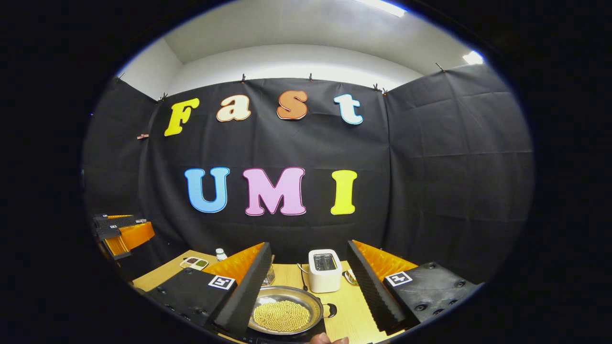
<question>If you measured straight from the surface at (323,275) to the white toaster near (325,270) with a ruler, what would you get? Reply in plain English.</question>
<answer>The surface at (323,275) and the white toaster near (325,270) sit about 0.030 m from each other.</answer>
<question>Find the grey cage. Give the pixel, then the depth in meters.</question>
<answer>I don't see a grey cage.</answer>
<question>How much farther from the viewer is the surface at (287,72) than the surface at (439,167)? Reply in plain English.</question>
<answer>Depth-wise, the surface at (287,72) exceeds the surface at (439,167) by 0.440 m.</answer>
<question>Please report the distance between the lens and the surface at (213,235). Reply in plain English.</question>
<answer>The range from the camera to the surface at (213,235) is 0.807 m.</answer>
